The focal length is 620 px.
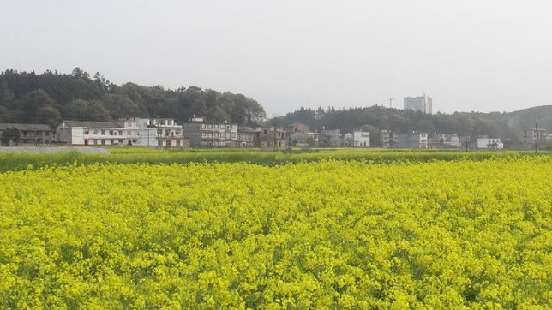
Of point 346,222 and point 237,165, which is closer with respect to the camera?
point 346,222

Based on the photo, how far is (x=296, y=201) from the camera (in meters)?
14.4

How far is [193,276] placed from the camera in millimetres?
8372

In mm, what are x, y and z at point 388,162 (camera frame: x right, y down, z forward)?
(5868, 386, 31613)

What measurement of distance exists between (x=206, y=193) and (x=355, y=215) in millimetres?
4827

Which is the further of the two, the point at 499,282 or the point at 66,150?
the point at 66,150

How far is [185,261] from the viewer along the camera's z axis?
9.72m

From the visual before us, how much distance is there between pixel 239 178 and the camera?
65.0 feet

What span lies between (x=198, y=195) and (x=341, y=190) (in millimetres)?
3868

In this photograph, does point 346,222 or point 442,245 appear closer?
point 442,245

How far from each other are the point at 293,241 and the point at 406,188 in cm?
691

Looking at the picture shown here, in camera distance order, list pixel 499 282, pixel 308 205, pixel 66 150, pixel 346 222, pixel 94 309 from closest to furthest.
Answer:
pixel 94 309 → pixel 499 282 → pixel 346 222 → pixel 308 205 → pixel 66 150

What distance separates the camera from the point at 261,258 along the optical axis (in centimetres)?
887

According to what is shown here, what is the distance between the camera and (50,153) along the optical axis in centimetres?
3005

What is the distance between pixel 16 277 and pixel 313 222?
18.9 ft

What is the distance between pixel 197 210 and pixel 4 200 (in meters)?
4.20

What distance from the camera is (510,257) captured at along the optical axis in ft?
29.0

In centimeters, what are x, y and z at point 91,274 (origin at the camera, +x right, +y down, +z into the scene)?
(-249, 165, 890)

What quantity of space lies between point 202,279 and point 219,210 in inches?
227

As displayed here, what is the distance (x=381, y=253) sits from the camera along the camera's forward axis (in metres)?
8.95

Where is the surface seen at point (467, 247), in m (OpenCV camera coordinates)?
(3.03, 1.46, 9.41)

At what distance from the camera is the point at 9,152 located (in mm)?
29240

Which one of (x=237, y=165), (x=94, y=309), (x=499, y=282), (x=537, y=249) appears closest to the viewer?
(x=94, y=309)
